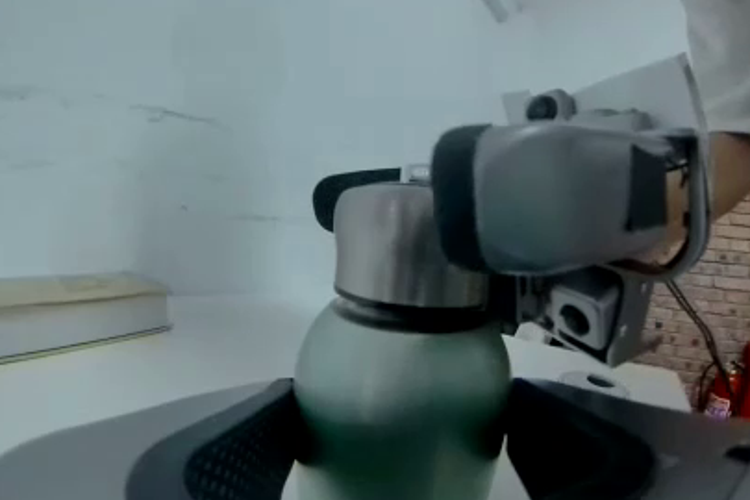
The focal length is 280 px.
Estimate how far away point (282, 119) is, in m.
0.492
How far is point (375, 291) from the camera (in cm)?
8.8
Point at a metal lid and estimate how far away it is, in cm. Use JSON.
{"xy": [393, 260], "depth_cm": 8.5}
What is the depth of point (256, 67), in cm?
43.9
